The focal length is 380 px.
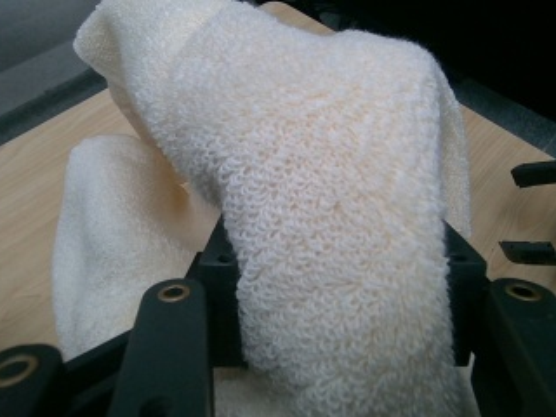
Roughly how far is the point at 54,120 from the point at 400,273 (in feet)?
1.576

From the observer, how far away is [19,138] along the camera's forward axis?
1.389 ft

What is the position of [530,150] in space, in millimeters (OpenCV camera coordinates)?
(295, -68, 429)

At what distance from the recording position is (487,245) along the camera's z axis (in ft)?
1.192

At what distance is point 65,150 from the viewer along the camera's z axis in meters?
0.415

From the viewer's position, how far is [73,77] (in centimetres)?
134.5

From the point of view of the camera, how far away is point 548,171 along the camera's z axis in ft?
1.117

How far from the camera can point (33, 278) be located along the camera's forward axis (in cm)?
34.0

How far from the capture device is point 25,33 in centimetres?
146.7

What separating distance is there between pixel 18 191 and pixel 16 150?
0.058 meters

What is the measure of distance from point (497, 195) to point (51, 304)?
0.446 m

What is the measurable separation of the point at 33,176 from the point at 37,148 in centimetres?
3.8

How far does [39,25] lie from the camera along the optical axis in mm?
1499

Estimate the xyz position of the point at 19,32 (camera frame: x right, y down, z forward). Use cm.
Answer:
(-99.7, -68.2, 147.1)

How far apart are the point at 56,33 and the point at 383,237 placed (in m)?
1.793

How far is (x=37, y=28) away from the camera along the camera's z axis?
1.486 meters

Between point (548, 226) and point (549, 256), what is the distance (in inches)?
3.90

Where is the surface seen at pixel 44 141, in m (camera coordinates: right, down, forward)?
(-0.259, -0.074, 0.422)
